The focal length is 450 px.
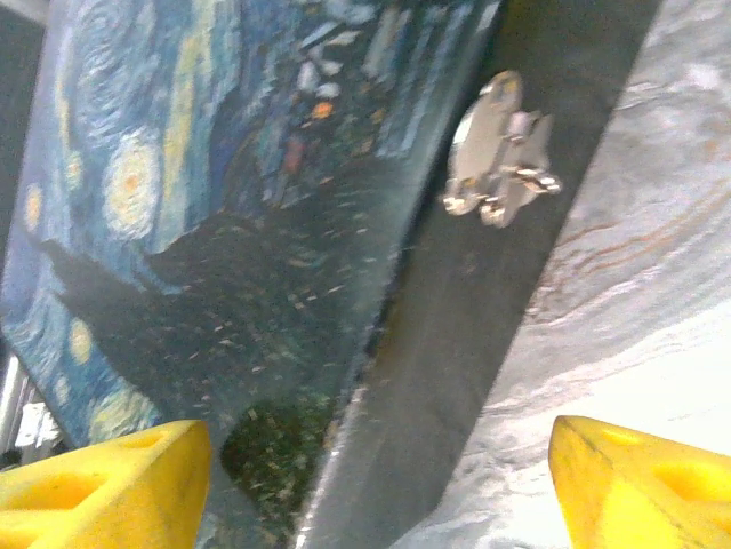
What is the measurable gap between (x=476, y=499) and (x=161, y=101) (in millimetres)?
153

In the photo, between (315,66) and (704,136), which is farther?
(704,136)

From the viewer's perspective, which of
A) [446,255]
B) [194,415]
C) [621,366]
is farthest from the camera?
[621,366]

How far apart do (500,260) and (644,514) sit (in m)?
0.053

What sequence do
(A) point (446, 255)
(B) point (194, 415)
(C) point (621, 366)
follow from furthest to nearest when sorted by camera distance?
(C) point (621, 366) > (B) point (194, 415) > (A) point (446, 255)

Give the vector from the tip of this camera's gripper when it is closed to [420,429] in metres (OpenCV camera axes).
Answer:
(0.010, 0.001, 0.012)

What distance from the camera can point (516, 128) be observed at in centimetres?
7.5

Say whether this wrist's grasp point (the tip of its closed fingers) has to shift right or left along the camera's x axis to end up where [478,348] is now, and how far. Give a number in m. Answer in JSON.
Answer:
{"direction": "right", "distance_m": 0.026}

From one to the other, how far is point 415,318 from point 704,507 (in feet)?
0.154

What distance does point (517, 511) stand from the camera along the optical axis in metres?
0.141

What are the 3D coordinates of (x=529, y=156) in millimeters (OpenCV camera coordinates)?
(29, -22, 83)

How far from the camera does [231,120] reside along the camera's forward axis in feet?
0.313

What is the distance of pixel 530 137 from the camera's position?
8.0cm

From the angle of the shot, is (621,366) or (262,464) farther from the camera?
(621,366)

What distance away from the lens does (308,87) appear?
82 mm

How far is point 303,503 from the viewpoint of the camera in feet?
0.258

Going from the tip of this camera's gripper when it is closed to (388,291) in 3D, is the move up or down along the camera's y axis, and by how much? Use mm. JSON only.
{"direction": "up", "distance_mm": 33}

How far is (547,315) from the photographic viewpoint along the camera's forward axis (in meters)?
0.138

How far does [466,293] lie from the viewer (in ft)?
0.301

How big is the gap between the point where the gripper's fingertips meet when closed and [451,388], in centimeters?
2.6

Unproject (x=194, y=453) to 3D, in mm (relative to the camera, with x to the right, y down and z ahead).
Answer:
(-34, 35, 87)

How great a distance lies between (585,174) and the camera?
0.126 metres

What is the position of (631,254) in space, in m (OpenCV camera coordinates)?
(0.073, -0.006, 0.126)

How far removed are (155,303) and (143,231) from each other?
0.020 meters

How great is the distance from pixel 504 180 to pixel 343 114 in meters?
0.030

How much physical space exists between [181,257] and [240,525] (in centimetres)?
6.0

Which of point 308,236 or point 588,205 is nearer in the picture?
point 308,236
